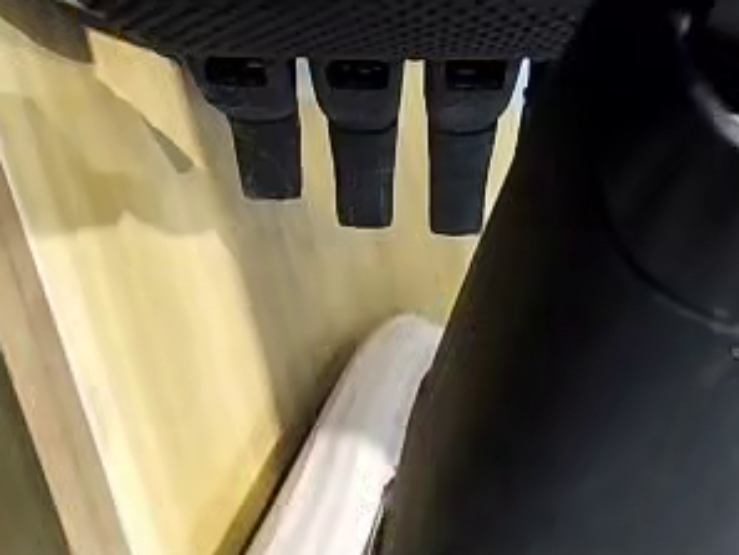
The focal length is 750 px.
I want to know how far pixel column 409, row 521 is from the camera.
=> Pixel column 409, row 521 sits about 8.1 centimeters away.
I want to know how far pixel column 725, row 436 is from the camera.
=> Pixel column 725, row 436 sits about 5.5 centimeters away.
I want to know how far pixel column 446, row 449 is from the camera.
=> Pixel column 446, row 449 sits about 7.2 centimeters away.
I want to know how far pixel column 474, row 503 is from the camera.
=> Pixel column 474, row 503 sits about 7.0 centimeters away.
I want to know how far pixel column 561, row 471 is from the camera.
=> Pixel column 561, row 471 sits about 6.2 centimeters away.
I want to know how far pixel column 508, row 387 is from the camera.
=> Pixel column 508, row 387 sits about 6.3 centimeters away.
